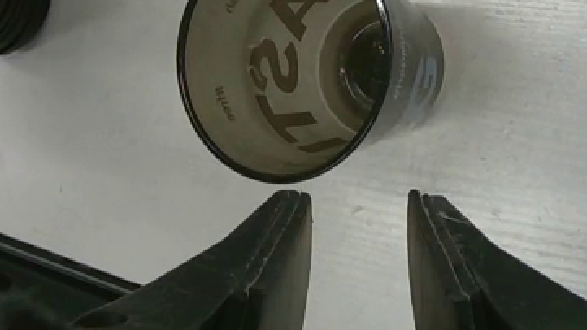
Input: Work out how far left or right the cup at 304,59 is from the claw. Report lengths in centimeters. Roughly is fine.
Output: 2 left
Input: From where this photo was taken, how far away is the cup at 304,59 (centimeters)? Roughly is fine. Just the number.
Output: 29
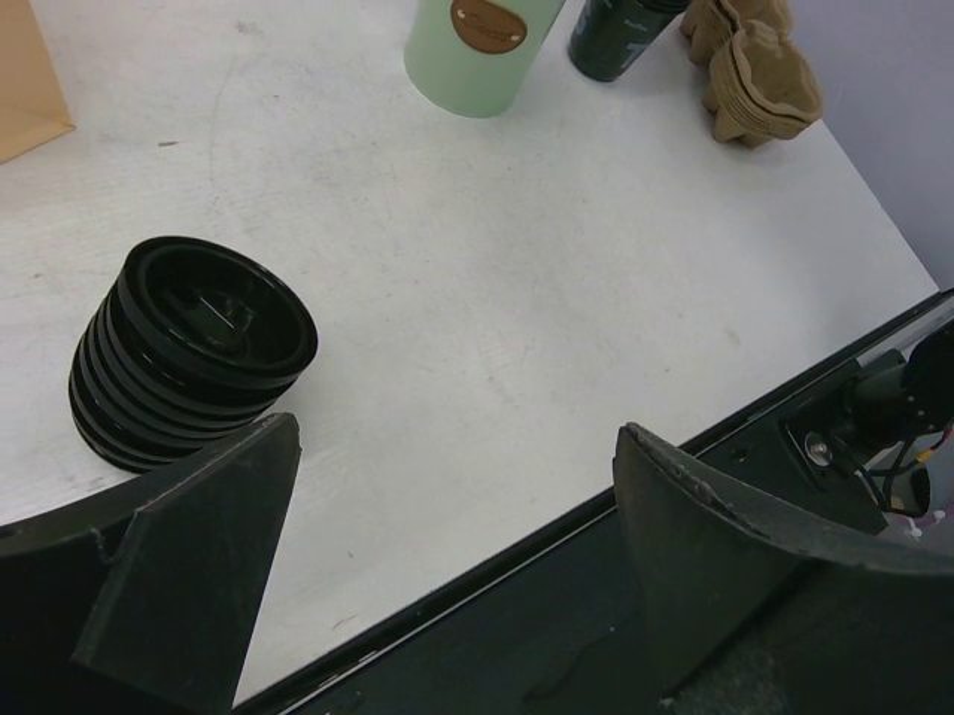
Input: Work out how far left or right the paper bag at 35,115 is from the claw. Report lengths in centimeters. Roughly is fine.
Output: 26 left
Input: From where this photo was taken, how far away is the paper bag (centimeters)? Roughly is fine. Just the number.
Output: 35
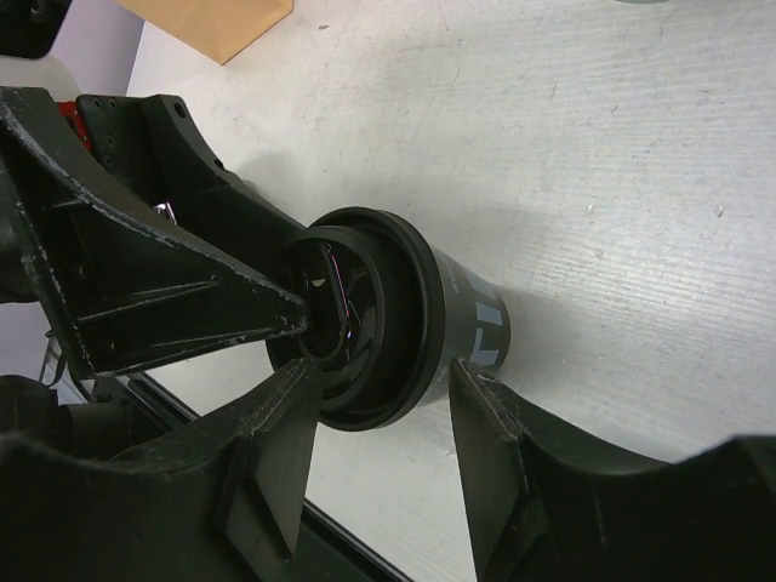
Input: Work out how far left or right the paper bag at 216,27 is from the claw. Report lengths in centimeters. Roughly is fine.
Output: 15 left
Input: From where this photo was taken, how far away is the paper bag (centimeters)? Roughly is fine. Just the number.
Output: 44
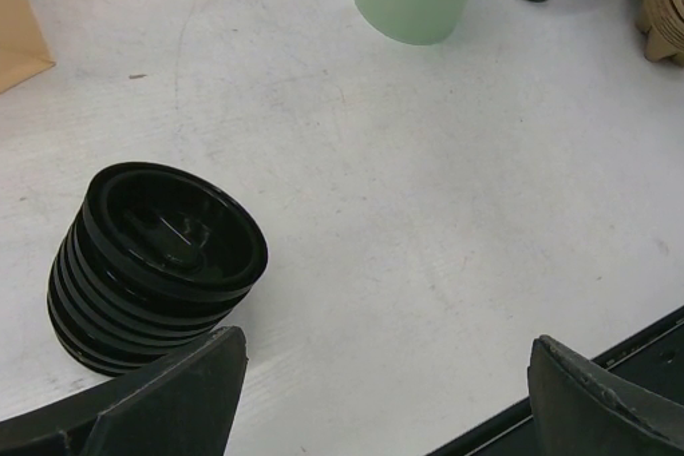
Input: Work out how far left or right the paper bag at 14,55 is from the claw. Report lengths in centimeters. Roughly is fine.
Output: 26 left
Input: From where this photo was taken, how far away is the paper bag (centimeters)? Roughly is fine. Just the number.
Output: 35
